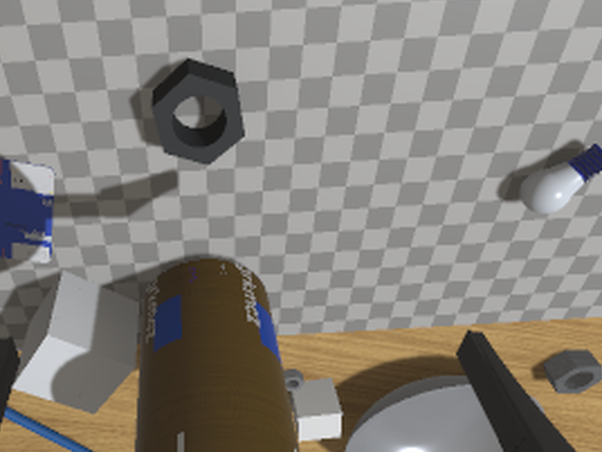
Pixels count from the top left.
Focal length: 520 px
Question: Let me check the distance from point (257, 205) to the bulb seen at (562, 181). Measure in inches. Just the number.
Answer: 5.1

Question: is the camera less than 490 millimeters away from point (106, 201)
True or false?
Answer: True

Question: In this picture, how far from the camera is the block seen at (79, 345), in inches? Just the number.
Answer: 8.5

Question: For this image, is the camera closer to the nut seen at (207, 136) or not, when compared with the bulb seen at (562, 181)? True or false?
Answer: True

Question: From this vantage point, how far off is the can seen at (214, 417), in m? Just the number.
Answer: 0.179

